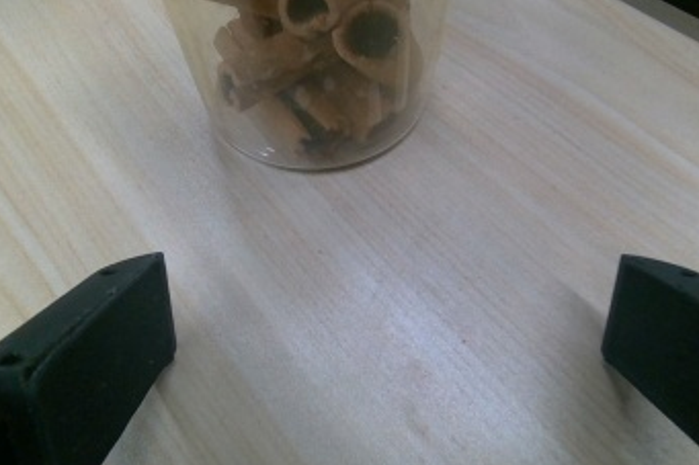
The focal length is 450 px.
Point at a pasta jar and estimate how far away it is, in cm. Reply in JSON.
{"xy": [310, 64], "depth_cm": 9.4}
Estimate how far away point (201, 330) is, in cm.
9.8
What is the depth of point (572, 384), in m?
0.094
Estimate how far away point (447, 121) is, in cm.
12.6
